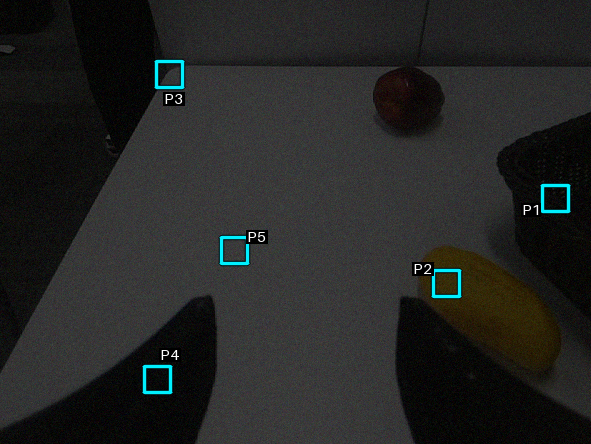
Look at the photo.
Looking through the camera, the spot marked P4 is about eight centimetres away.
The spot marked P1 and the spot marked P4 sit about thirty-six centimetres from each other.
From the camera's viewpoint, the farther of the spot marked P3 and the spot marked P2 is the spot marked P3.
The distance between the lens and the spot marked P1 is thirty-five centimetres.
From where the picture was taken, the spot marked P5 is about forty-five centimetres away.
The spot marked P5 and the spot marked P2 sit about twenty centimetres from each other.
